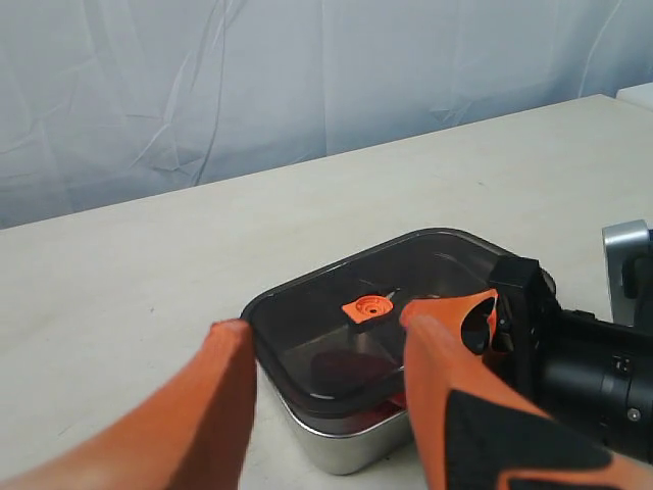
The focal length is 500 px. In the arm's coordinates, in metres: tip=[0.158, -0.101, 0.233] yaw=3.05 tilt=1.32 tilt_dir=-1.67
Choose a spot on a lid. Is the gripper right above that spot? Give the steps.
Lid: pixel (307, 327)
Where the gripper would land: below the picture
Error right in the picture ≈ -0.010 m
Error up in the picture ≈ 0.213 m
Picture right, in the arm's axes = (cos(yaw), sin(yaw)) = (cos(3.05), sin(3.05)) = (-0.996, 0.091)
Picture up, in the arm's axes = (-sin(yaw), cos(yaw)) = (-0.091, -0.996)
Move = error right · picture right + error up · picture up = -0.010 · (-0.996, 0.091) + 0.213 · (-0.091, -0.996) = (-0.009, -0.213) m
Target = tip + move = (0.158, -0.101) + (-0.009, -0.213) = (0.149, -0.314) m
Distance to move = √((-0.009)² + (-0.213)²) = 0.213 m
Lined up (within 0.02 m)? 0.213 ≥ 0.02, so no
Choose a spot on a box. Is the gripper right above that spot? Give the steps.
Box: pixel (347, 449)
Where the gripper would land: below the picture
Error right in the picture ≈ 0.020 m
Error up in the picture ≈ 0.106 m
Picture right, in the arm's axes = (cos(yaw), sin(yaw)) = (cos(3.05), sin(3.05)) = (-0.996, 0.091)
Picture up, in the arm's axes = (-sin(yaw), cos(yaw)) = (-0.091, -0.996)
Move = error right · picture right + error up · picture up = 0.020 · (-0.996, 0.091) + 0.106 · (-0.091, -0.996) = (-0.030, -0.104) m
Target = tip + move = (0.158, -0.101) + (-0.030, -0.104) = (0.128, -0.205) m
Distance to move = √((-0.030)² + (-0.104)²) = 0.108 m
Lined up (within 0.02 m)? 0.108 ≥ 0.02, so no
